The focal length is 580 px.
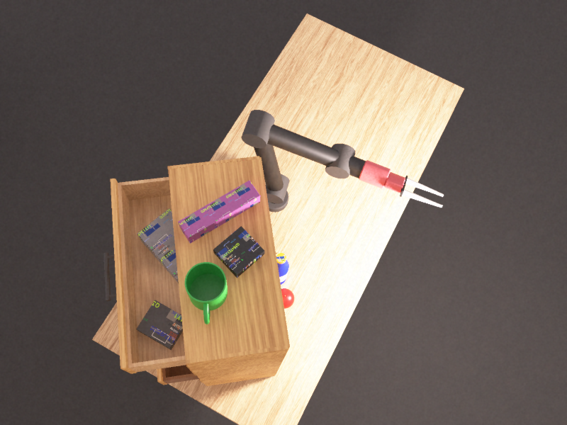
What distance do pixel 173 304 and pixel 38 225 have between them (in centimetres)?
162.7

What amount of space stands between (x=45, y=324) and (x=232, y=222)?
163.3 cm

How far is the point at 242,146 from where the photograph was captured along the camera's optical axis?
2125 mm

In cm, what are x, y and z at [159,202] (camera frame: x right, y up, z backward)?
(-31.2, 2.6, -146.6)

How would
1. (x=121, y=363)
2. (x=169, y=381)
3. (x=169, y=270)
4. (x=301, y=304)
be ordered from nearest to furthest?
(x=121, y=363), (x=169, y=270), (x=169, y=381), (x=301, y=304)

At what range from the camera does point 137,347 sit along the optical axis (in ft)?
4.37

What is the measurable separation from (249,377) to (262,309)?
0.60 meters

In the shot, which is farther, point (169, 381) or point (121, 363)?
point (169, 381)

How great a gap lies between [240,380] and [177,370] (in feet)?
0.73

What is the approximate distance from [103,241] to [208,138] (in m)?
0.72

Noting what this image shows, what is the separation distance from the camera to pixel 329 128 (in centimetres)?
217.2

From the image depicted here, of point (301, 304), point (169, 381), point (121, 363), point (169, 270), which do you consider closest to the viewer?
point (121, 363)

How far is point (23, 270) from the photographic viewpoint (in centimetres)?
265.1

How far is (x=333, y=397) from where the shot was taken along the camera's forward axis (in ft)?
8.32

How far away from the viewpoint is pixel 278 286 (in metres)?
1.28

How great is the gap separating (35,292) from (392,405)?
1.66 m

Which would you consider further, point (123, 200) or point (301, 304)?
point (301, 304)

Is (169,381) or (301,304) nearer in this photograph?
(169,381)

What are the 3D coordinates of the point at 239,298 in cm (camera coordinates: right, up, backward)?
(-9.6, -18.7, -126.3)

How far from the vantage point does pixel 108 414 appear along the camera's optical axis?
2458 mm

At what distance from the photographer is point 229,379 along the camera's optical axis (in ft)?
5.63

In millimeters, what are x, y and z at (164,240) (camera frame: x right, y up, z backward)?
(-280, -66, -1371)

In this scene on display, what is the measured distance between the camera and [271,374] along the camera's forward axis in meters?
1.77
